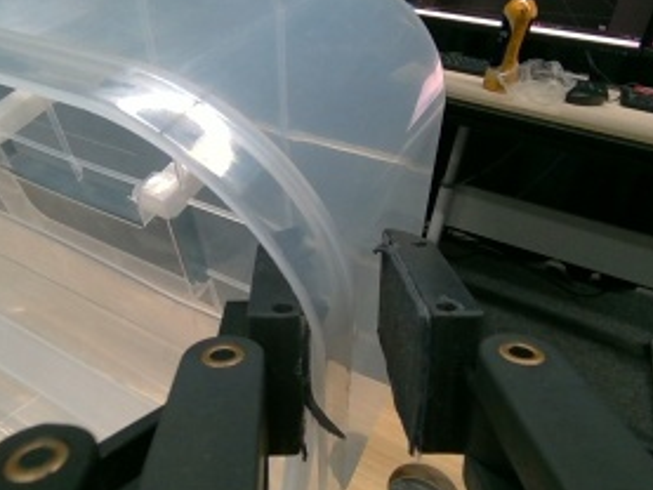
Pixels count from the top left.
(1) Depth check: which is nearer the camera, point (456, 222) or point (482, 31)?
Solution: Point (482, 31)
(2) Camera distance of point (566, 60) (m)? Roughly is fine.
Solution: 1.3 m
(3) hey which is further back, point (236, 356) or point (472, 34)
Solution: Point (472, 34)
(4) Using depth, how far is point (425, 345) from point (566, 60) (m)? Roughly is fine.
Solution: 1.4 m
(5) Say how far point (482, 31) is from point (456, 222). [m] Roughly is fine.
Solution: 0.6 m
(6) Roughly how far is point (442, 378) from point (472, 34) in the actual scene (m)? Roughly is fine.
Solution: 1.5 m
